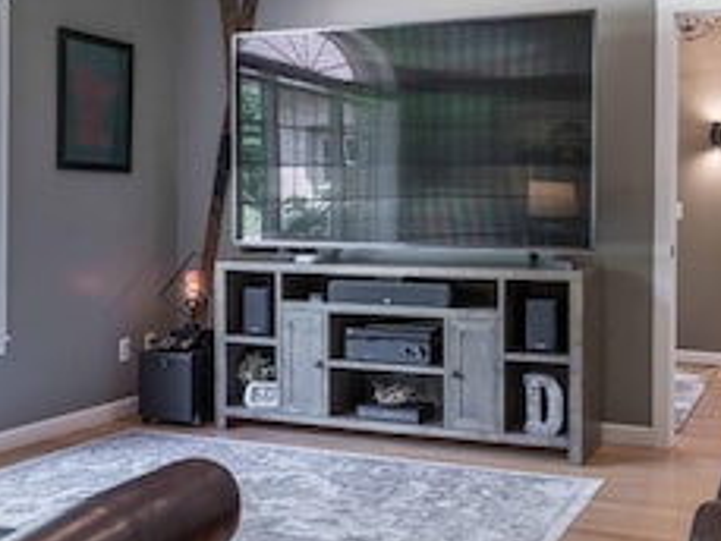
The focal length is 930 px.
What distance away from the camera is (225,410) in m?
4.82

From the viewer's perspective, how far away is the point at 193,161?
5330mm

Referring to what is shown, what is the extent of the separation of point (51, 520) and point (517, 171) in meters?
3.22

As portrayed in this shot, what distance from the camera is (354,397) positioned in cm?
468

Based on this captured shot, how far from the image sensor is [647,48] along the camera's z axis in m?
4.22

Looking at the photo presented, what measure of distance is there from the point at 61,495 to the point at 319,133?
2.01m

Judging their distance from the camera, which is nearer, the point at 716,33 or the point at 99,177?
the point at 99,177

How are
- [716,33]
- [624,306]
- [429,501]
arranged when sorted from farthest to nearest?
[716,33] > [624,306] > [429,501]

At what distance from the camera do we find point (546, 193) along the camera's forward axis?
4154 mm

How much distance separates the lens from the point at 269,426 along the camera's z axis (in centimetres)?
482

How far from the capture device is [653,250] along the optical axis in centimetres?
427

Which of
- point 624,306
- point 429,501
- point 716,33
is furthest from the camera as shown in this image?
point 716,33

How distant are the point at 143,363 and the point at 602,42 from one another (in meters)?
2.81

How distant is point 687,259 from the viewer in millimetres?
6761

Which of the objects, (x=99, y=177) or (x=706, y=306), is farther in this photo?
(x=706, y=306)

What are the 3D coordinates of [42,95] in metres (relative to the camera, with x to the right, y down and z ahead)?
(-1.47, -0.83, 4.49)

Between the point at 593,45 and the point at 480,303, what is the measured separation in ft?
4.33

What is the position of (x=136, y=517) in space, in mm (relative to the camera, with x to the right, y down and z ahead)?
(-303, 339, 1354)

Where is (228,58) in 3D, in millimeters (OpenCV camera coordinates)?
(-706, -1180, 5140)

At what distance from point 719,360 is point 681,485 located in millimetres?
3192

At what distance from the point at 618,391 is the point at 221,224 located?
7.60ft

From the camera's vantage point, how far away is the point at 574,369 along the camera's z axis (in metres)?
4.04
